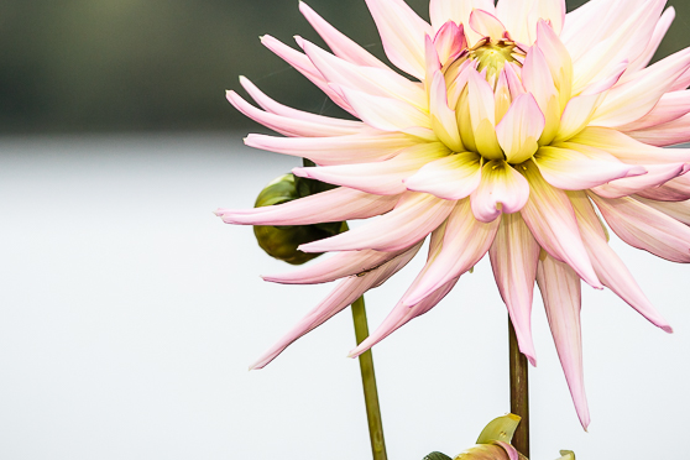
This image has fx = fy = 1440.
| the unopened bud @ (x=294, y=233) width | 0.021 m. |
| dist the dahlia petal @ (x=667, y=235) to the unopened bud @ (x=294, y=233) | 0.090 m. |
